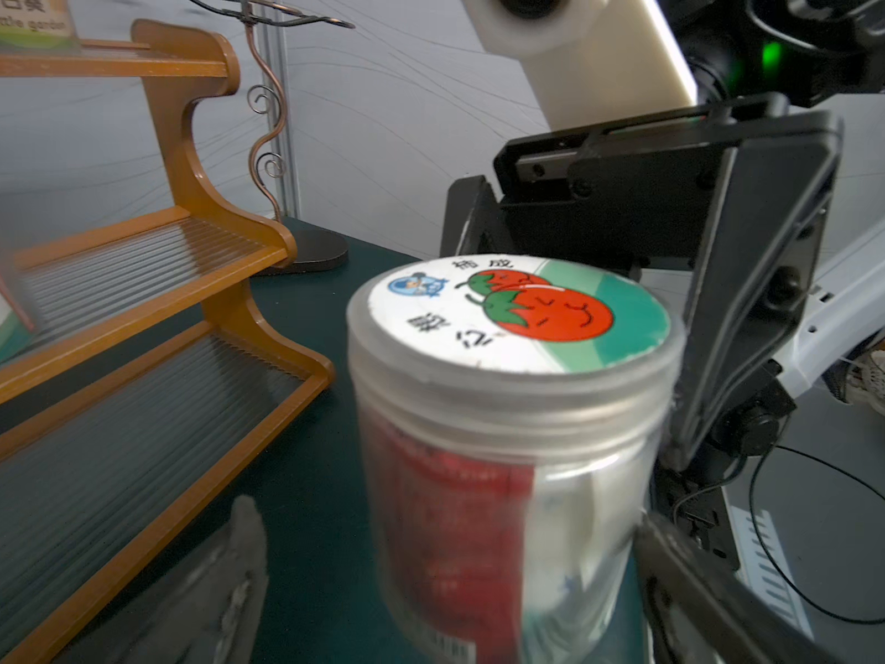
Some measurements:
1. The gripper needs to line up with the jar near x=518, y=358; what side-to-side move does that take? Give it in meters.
0.012m to the right
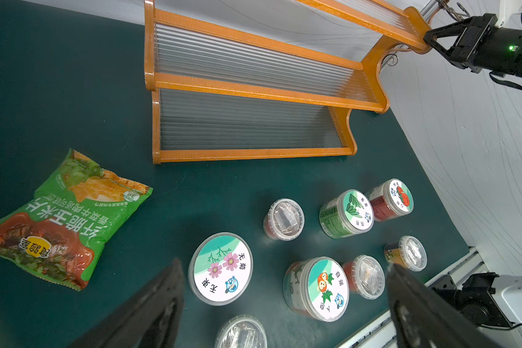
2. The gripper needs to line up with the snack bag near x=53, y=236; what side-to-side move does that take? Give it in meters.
0.284m to the left
